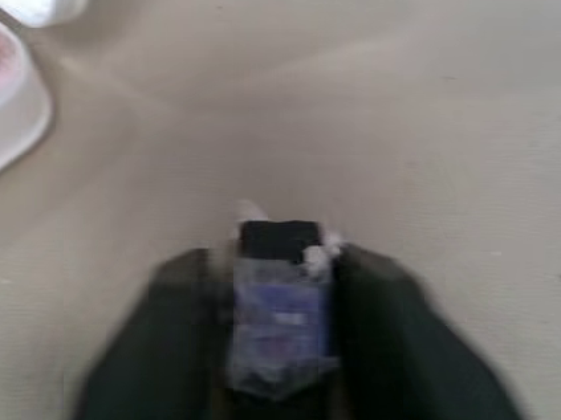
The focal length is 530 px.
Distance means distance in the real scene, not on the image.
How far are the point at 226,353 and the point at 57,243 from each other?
1.73 inches

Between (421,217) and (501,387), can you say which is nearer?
(501,387)

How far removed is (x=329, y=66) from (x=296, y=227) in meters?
0.053

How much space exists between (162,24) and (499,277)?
0.332ft

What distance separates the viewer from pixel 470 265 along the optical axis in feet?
0.342

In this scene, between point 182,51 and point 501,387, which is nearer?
point 501,387

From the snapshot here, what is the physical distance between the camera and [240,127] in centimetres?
11.9

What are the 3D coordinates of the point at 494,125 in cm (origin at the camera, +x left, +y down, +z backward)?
(-4.8, -1.9, -12.2)

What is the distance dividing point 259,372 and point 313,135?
5.9 centimetres

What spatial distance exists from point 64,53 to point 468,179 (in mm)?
102

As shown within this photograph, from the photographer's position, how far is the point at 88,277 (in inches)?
3.84

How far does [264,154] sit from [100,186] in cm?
3.6

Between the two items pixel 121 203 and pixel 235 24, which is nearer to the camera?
pixel 121 203

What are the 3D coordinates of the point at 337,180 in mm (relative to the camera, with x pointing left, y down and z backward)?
(-12, -6, -112)

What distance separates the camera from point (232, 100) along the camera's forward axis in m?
0.123

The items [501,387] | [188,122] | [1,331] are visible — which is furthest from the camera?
[188,122]

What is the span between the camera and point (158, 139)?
116mm

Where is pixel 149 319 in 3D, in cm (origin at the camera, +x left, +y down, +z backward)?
(1.9, 1.6, -7.2)

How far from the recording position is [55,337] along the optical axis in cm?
9.1

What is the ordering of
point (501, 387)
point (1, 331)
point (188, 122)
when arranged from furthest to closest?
point (188, 122)
point (1, 331)
point (501, 387)

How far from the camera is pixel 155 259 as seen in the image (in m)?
0.100

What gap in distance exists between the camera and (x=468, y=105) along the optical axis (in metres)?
0.125

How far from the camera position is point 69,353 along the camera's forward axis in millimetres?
89
